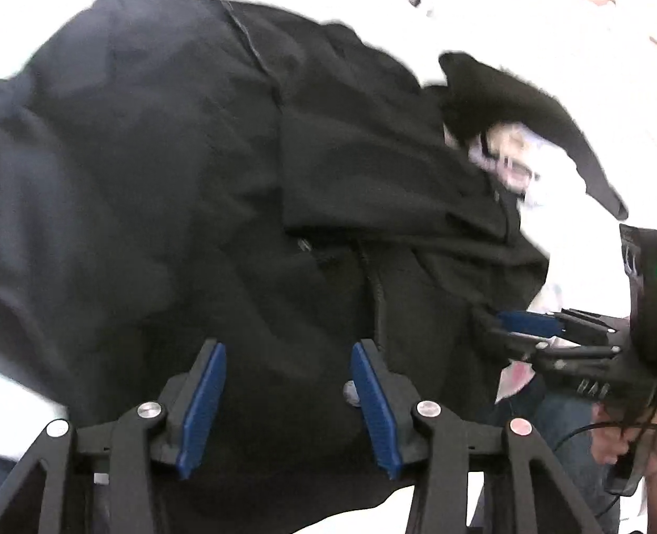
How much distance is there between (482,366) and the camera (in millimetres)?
263

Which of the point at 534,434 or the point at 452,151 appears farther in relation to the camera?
the point at 452,151

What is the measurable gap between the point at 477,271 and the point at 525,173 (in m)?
0.329

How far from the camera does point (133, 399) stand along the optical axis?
14.3cm

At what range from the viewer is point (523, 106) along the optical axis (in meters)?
0.430

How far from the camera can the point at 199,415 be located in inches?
3.05

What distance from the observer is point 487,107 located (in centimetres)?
45.3

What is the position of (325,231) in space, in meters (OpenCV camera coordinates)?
(-0.002, -0.024, 0.225)

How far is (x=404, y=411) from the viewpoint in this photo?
0.261ft

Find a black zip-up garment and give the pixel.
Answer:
(189, 189)

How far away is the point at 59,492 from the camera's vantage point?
3.6 centimetres

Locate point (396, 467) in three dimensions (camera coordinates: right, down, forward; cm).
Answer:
(1.8, 4.7, 6.5)

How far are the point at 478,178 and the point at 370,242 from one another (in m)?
0.192

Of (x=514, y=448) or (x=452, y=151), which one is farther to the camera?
(x=452, y=151)

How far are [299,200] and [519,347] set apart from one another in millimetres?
222

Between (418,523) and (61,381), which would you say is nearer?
(418,523)

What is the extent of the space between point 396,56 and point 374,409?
0.733 m

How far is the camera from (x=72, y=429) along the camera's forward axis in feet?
0.182
